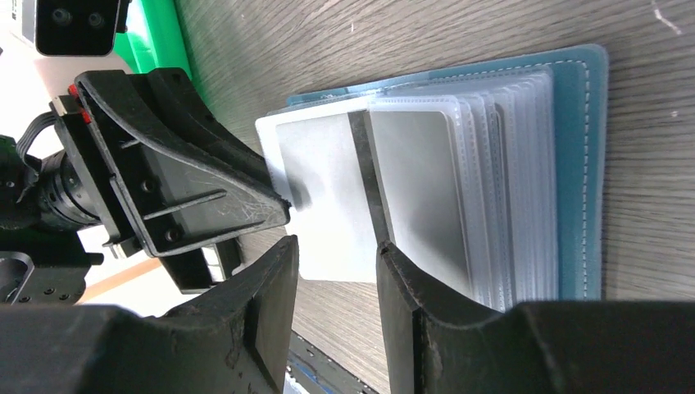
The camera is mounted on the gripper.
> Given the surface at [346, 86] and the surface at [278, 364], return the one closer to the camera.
It's the surface at [278, 364].
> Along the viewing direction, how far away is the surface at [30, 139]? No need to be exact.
About 20 cm.
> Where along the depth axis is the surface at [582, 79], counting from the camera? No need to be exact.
10 cm from the camera.
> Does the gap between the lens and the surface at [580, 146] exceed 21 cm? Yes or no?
No
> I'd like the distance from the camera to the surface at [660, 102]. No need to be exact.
It's 9 cm away.
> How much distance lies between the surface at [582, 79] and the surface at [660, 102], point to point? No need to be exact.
Somewhere around 2 cm.
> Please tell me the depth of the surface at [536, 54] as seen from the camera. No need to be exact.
That's 10 cm.
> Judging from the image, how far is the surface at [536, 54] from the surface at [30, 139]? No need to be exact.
Close to 25 cm.
